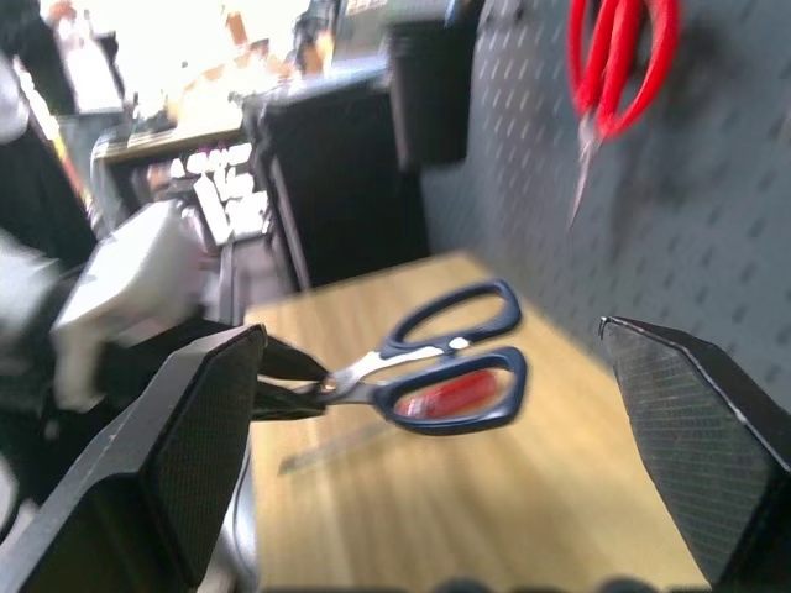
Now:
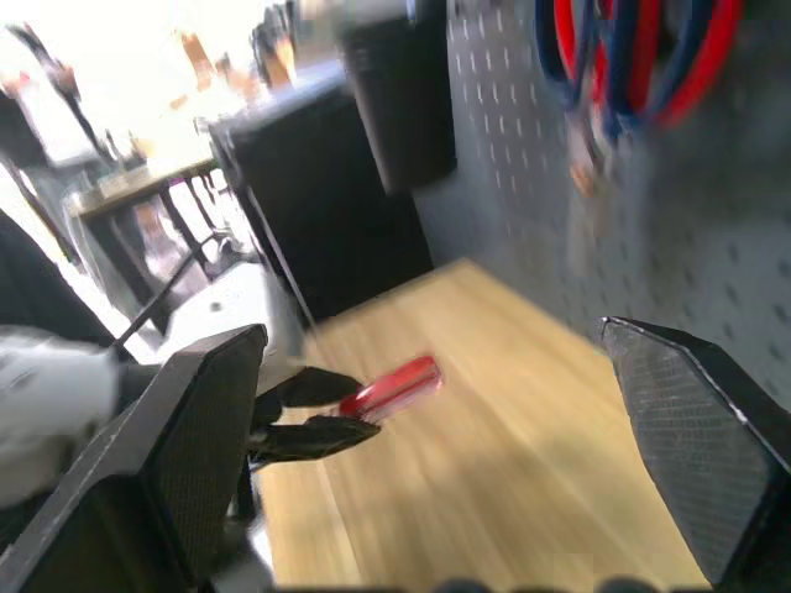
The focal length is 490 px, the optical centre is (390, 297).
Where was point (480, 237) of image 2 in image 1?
[477, 231]
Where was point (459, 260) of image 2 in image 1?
[456, 250]
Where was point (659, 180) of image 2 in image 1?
[627, 185]
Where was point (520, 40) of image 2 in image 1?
[536, 56]
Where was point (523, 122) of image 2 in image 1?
[528, 127]
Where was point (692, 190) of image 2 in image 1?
[650, 194]
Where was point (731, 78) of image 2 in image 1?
[684, 105]
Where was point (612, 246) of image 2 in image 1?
[585, 241]
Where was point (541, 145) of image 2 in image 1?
[541, 148]
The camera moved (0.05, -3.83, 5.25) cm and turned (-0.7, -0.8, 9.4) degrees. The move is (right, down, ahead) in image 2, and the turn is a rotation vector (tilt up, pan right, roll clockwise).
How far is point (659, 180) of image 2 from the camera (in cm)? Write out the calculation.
In image 1: (627, 185)
Lens distortion: small
With the camera's turn undone = (627, 185) rotated by (0.7, 0.8, -9.4) degrees = (614, 140)
Shift in x = 614 - 659 = -45 px
Pixels from centre = 614 - 390 = 224 px
Depth = (focal length * move right - pixels from centre * move ahead) / shift = (490 * 0.05 - 224 * 5.25) / (-45) = (24.5 - 1176) / (-45) = -1151.5 / (-45) = 25.6 cm
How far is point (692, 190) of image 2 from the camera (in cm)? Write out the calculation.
In image 1: (650, 194)
Lens distortion: small
With the camera's turn undone = (650, 194) rotated by (0.7, 0.8, -9.4) degrees = (639, 145)
Shift in x = 639 - 692 = -53 px
Pixels from centre = 639 - 390 = 249 px
Depth = (focal length * move right - pixels from centre * move ahead) / shift = (490 * 0.05 - 249 * 5.25) / (-53) = (24.5 - 1307.25) / (-53) = -1282.75 / (-53) = 24.2 cm
